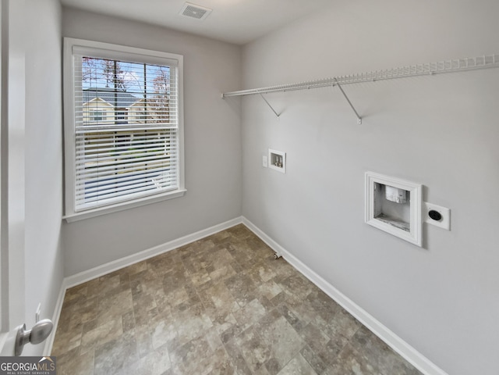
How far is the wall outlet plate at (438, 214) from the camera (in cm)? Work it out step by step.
Endpoints: (423, 202), (449, 230)
Actual size ≈ 22.0 cm
Size in the image = √((449 − 423)² + (230 − 202)²) = 38 px
Focal length ≈ 230 px
Depth = focal length × actual size / size in the image = 230 × 22.0 / 38 = 133.2 cm
